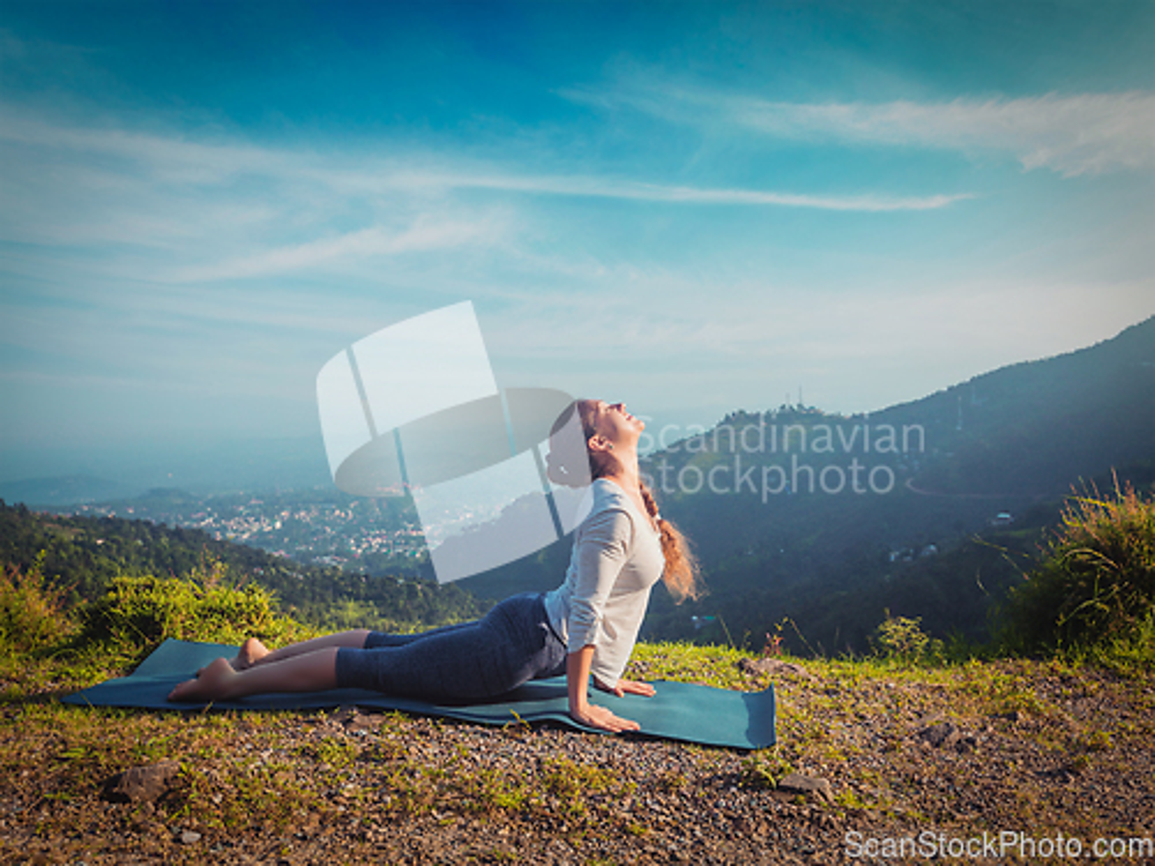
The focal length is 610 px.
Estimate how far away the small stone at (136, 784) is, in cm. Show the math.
Edge pixels: (104, 786), (178, 771)
Actual span ~ 26.1 cm
Apparent span = sqrt((178 - 104)**2 + (786 - 771)**2) = 76 px
Distance from the camera = focal length * actual span / apparent span = 610 * 26.1 / 76 = 209.5 cm
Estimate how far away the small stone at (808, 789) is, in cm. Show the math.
Edge pixels: (778, 782), (833, 795)
Actual span ~ 21.9 cm
Apparent span = sqrt((833 - 778)**2 + (795 - 782)**2) = 57 px
Distance from the camera = focal length * actual span / apparent span = 610 * 21.9 / 57 = 234.4 cm
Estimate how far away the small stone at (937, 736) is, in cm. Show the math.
Edge pixels: (919, 738), (959, 730)
Actual span ~ 19.9 cm
Apparent span = sqrt((959 - 919)**2 + (738 - 730)**2) = 41 px
Distance from the camera = focal length * actual span / apparent span = 610 * 19.9 / 41 = 296.1 cm
